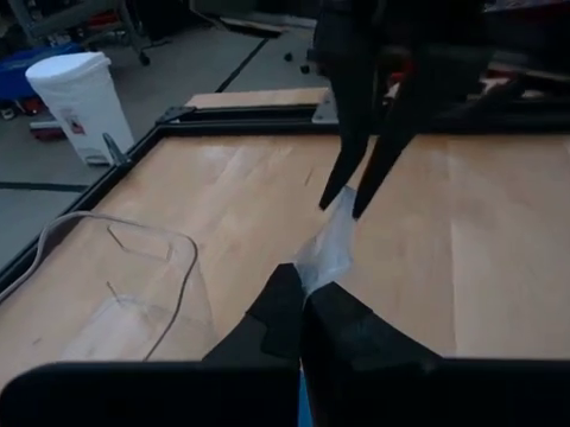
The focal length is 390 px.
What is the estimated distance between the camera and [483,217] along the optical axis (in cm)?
41.5

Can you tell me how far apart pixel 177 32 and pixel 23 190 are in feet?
10.139

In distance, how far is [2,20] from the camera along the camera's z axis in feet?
10.470

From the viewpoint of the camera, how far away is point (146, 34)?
4443mm

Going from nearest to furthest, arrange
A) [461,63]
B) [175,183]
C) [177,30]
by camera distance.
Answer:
[461,63] → [175,183] → [177,30]

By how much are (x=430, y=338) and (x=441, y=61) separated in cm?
23.8

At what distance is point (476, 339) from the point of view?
1.014 ft

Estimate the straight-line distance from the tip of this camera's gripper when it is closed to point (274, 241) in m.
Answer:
0.325

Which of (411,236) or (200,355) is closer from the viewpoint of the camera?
(200,355)

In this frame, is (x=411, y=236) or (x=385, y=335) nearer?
(x=385, y=335)

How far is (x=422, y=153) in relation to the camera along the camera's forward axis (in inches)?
20.61

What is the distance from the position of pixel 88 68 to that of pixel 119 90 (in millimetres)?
1493

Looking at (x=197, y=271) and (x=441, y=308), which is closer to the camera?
(x=441, y=308)

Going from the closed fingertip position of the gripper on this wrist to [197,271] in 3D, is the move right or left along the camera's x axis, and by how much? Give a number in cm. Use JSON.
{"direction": "left", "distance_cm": 9.9}

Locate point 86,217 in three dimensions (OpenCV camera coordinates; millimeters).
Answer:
(-283, 6, 529)

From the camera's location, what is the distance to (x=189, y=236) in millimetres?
463

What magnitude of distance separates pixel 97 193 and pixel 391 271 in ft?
1.420

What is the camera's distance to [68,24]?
327.8 centimetres

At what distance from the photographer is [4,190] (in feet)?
7.954

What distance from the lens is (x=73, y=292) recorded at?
1.365 feet

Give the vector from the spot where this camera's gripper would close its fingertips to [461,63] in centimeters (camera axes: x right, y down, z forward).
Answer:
(6.3, -7.6, 3.8)

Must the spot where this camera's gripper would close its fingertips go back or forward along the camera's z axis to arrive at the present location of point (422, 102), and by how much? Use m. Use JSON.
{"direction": "forward", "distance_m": 0.050}

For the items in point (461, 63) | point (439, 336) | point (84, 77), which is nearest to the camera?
point (461, 63)

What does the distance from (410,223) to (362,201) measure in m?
0.259

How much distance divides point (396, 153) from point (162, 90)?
3.439m

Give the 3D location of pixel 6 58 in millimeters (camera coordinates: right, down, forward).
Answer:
(-2273, -1267, 2982)

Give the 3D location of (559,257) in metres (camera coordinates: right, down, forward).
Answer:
(0.248, 0.040, 0.360)
